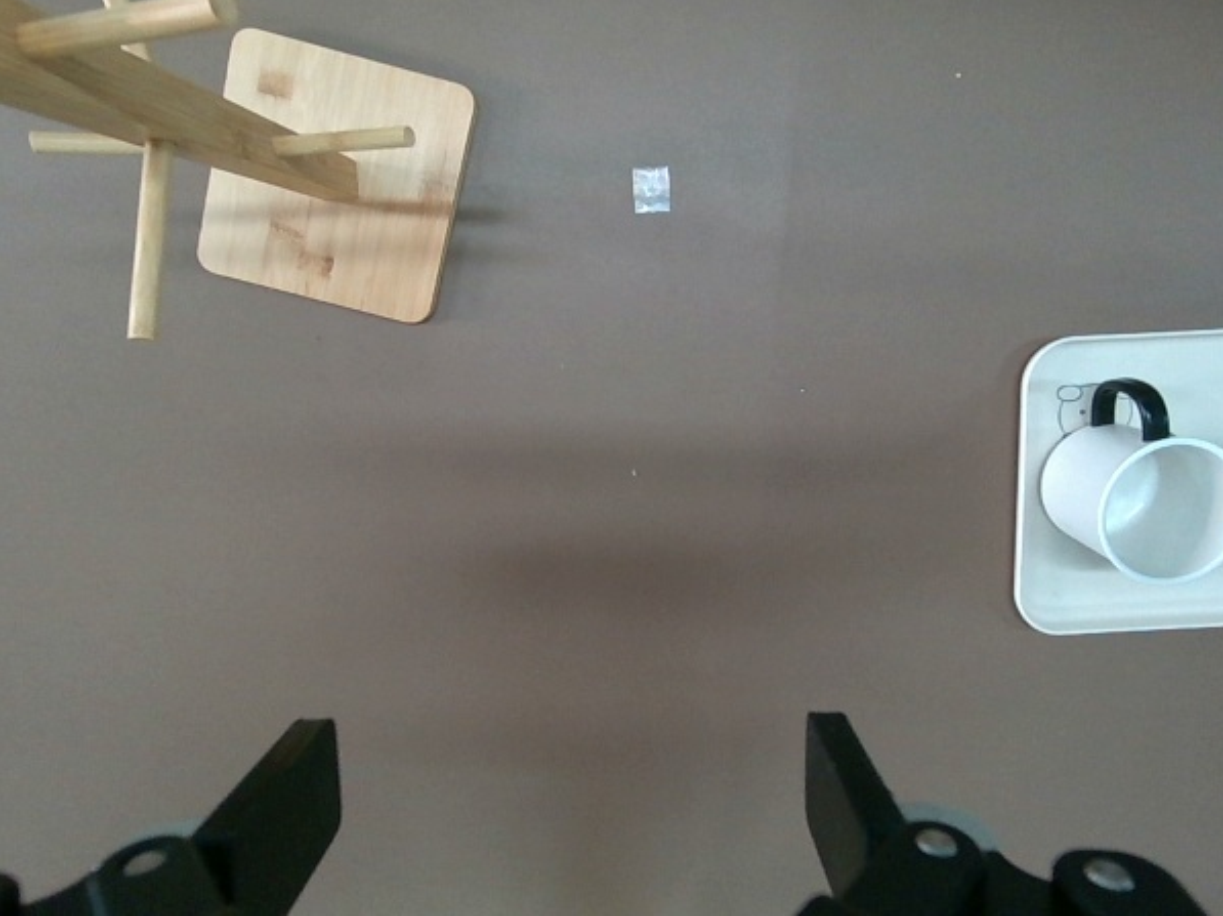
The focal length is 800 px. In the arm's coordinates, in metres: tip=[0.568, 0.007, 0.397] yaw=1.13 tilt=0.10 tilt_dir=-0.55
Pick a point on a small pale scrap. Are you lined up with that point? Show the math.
Small pale scrap: pixel (654, 189)
Where the gripper would land: (618, 412)
Gap right in the image ~ 0.027 m
Gap up in the image ~ 0.151 m
Image right, in the arm's axes = (cos(yaw), sin(yaw)) = (cos(1.13), sin(1.13)) = (0.427, 0.904)
Image up, in the arm's axes = (-sin(yaw), cos(yaw)) = (-0.904, 0.427)
Move = gap right * image right + gap up * image up = 0.027 * (0.427, 0.904) + 0.151 * (-0.904, 0.427) = (-0.125, 0.089) m
Goal = tip + move = (0.568, 0.007) + (-0.125, 0.089) = (0.443, 0.096) m
Length of the move = sqrt((-0.125)**2 + 0.089**2) = 0.153 m
Lined up (within 0.02 m)? 0.153 >= 0.02, so no
